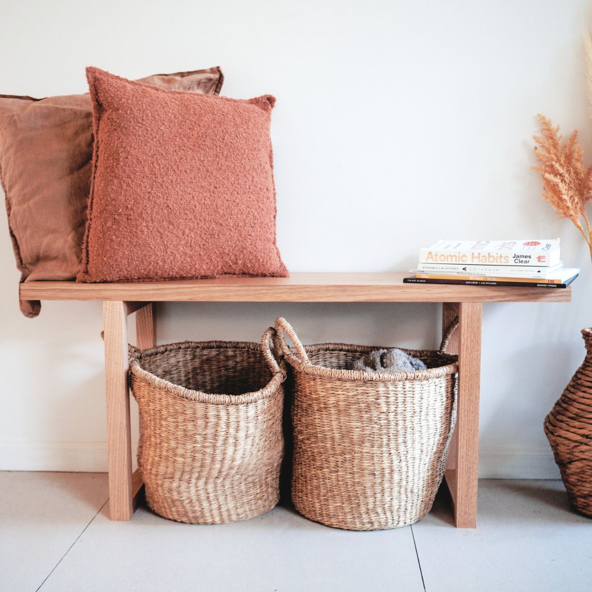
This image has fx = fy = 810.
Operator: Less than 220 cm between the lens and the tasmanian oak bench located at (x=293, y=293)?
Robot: yes
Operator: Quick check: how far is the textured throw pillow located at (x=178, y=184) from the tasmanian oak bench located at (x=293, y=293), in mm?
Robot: Roughly 277 mm in a straight line.
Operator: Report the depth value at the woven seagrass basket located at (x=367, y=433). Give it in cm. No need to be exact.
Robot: Roughly 136 cm.
